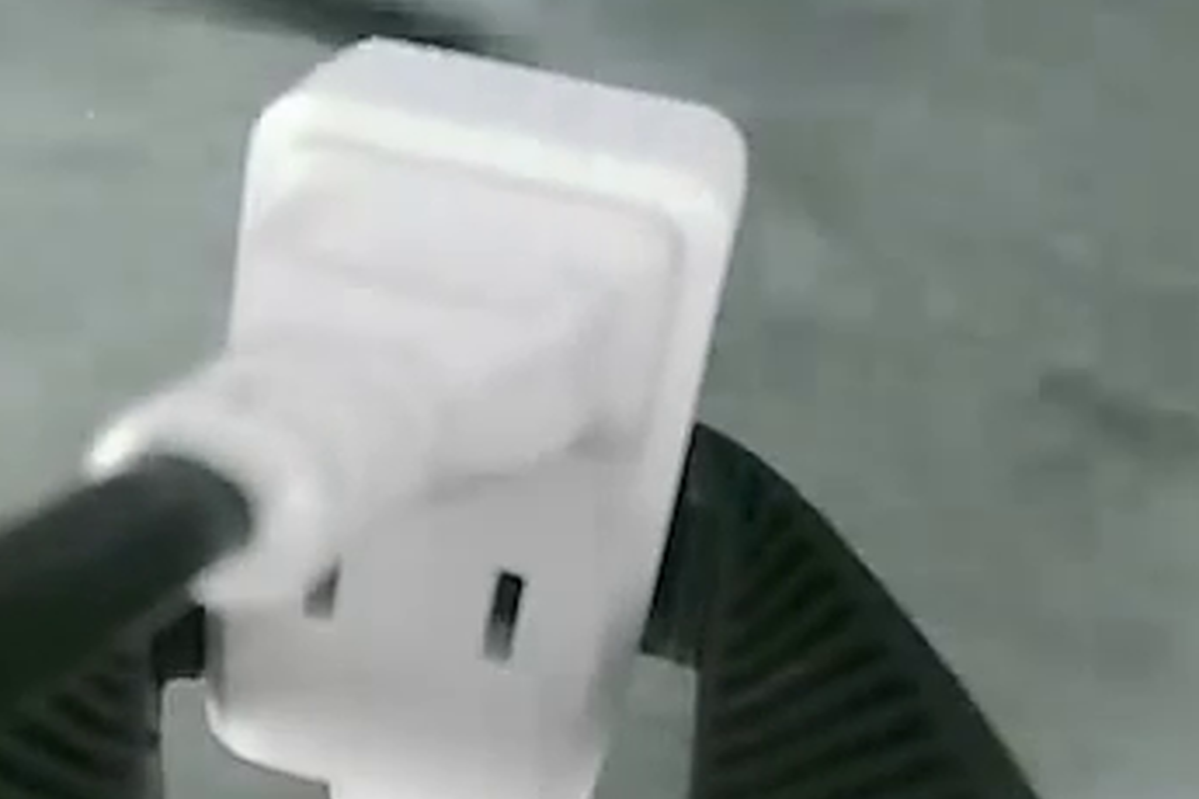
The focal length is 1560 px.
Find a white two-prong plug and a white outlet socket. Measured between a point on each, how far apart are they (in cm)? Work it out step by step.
White two-prong plug: pixel (380, 387), depth: about 9.9 cm
White outlet socket: pixel (477, 439), depth: about 10.5 cm
Gap in the image plane: about 0.7 cm
Depth gap = 10.5 - 9.9 = 0.6 cm
Total distance = sqrt(gap in the image plane^2 + depth gap^2) = sqrt(0.7^2 + 0.6^2) = 0.9 cm
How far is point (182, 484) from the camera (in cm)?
8.3
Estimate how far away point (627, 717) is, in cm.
21.0
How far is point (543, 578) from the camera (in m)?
0.115
